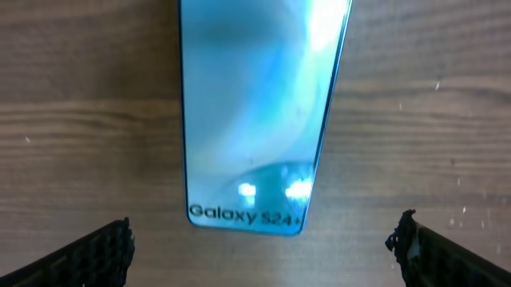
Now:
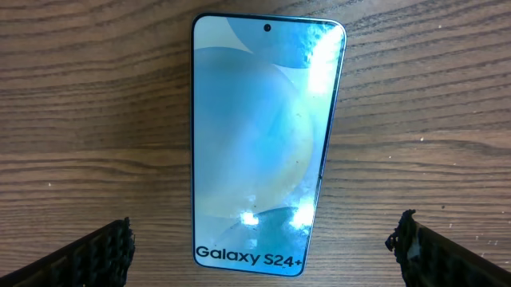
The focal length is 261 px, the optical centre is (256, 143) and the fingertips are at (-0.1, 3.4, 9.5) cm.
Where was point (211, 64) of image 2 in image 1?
out of view
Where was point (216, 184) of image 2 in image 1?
[211, 141]
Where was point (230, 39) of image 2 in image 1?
out of view
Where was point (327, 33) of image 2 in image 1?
out of view
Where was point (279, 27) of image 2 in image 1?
out of view
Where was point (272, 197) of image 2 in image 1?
[270, 151]
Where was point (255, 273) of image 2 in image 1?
[252, 233]
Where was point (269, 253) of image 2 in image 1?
[267, 210]
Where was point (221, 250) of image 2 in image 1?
[216, 209]
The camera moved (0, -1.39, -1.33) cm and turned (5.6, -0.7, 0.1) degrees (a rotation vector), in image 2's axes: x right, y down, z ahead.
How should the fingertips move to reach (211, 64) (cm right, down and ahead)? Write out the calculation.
Same point in image 1: out of view, so can't triangulate
Depth by eye ≈ 13.2 cm
Right of the camera = (x - centre x) × depth / focal length = (211 - 256) × 13.2 / 261 = -2.3 cm
Down from the camera = (y - centre y) × depth / focal length = (64 - 143) × 13.2 / 261 = -4.0 cm
Offset = (right, down, depth) - fingertips = (-2.3, -4.0, 13.2) - (-0.1, 3.4, 9.5) = (-2.2, -7.4, 3.7) cm
Is that point where the fingertips would close? no
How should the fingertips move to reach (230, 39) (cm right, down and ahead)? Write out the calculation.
Same point in image 1: out of view, so can't triangulate
Depth by eye ≈ 12.7 cm
Right of the camera = (x - centre x) × depth / focal length = (230 - 256) × 12.7 / 261 = -1.3 cm
Down from the camera = (y - centre y) × depth / focal length = (39 - 143) × 12.7 / 261 = -5.1 cm
Offset = (right, down, depth) - fingertips = (-1.3, -5.1, 12.7) - (-0.1, 3.4, 9.5) = (-1.2, -8.5, 3.2) cm
Is that point where the fingertips would close? no
